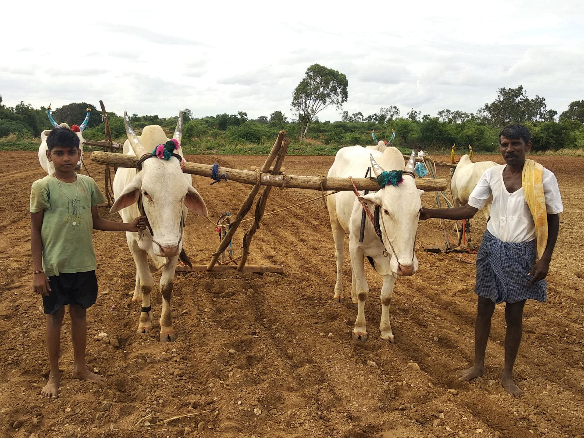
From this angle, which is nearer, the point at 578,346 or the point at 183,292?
the point at 578,346

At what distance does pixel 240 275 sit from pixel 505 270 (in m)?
3.86

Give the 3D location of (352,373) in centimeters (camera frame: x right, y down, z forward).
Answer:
(57, 144, 376)

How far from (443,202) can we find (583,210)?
3675 millimetres

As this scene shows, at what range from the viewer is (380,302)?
511 cm

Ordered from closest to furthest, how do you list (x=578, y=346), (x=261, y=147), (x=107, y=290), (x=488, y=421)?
(x=488, y=421)
(x=578, y=346)
(x=107, y=290)
(x=261, y=147)

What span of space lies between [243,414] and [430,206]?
10.3 m

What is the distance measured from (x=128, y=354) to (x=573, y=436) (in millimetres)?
3871

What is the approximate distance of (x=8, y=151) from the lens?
26.8 meters

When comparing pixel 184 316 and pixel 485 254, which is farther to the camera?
pixel 184 316

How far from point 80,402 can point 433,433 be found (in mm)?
2710

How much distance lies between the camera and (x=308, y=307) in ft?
17.4

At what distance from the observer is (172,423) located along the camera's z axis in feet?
9.85

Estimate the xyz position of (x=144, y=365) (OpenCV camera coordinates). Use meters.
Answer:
(-1.38, 1.38, 3.79)

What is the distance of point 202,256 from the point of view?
722 cm

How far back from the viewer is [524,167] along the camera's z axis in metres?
3.39

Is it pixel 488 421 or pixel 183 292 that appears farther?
pixel 183 292

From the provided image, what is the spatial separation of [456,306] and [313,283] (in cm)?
203

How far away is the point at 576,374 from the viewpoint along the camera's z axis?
3887 mm

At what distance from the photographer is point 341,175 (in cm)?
568

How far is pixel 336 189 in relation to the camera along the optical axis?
13.9 feet

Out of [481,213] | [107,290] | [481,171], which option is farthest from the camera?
[481,213]

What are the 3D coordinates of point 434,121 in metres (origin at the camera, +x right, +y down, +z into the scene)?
(11.60, -7.95, 32.69)
